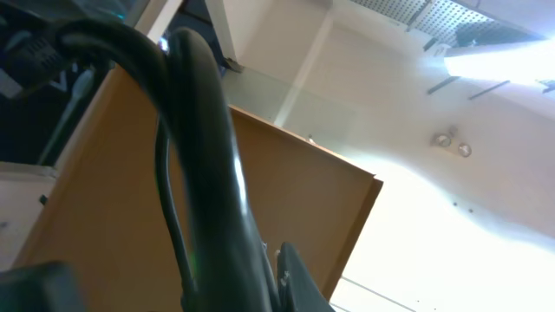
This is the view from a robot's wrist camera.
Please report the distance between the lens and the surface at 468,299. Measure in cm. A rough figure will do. Along the camera's viewing axis, the surface at 468,299 is 232 cm out.
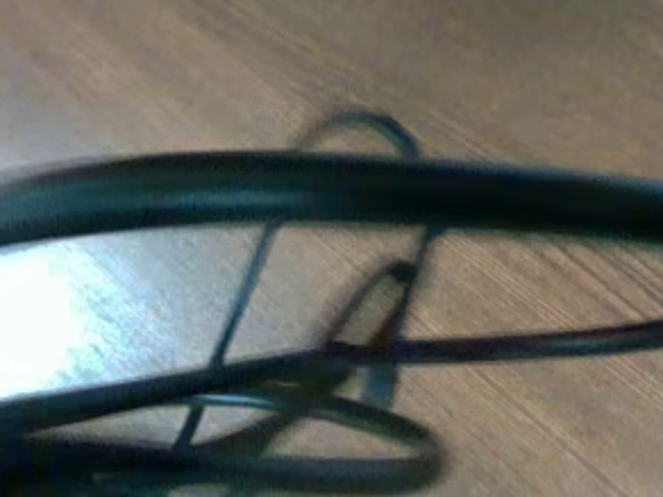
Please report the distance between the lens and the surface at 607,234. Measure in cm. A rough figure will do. Along the camera's viewing axis, the surface at 607,234 is 38 cm out.
